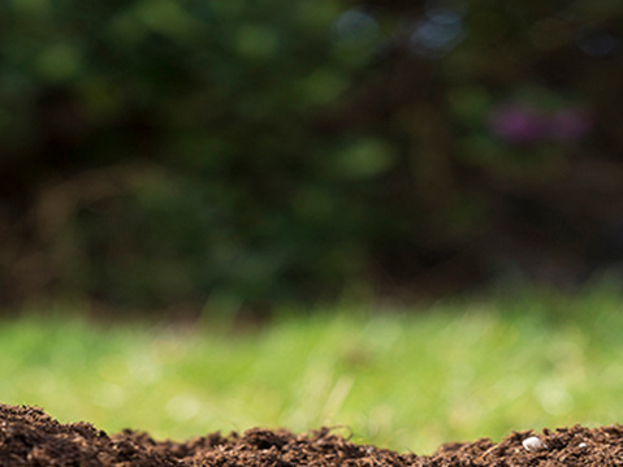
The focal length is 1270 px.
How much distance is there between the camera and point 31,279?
14.7 feet

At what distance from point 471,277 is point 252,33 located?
1750mm

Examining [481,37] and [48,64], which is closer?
[48,64]

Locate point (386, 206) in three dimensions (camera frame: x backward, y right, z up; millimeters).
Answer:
(-4867, 279, 103)

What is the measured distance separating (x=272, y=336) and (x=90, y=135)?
1.33 m

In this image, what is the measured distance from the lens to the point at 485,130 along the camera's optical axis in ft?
14.8

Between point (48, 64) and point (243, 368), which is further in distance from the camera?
point (48, 64)

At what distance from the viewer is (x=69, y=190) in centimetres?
438

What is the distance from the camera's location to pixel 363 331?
3396 mm

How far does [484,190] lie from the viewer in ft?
18.1

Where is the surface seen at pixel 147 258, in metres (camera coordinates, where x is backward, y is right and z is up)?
(-4.39, -0.57, -0.09)

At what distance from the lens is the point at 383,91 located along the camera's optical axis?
16.7 feet

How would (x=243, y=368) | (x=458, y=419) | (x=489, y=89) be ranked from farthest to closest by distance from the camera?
(x=489, y=89)
(x=243, y=368)
(x=458, y=419)

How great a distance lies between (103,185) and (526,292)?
1461 mm

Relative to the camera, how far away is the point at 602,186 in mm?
5559

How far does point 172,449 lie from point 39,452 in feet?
1.17

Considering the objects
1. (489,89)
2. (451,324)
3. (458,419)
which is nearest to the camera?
(458,419)

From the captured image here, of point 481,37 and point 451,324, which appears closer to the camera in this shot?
point 451,324

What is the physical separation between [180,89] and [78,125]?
1.54 feet

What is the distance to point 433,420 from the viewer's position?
2193 millimetres

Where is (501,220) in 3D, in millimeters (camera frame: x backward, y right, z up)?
(-5664, 812, 57)

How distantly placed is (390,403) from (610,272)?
9.17 feet

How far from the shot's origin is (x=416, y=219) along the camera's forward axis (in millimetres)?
4967
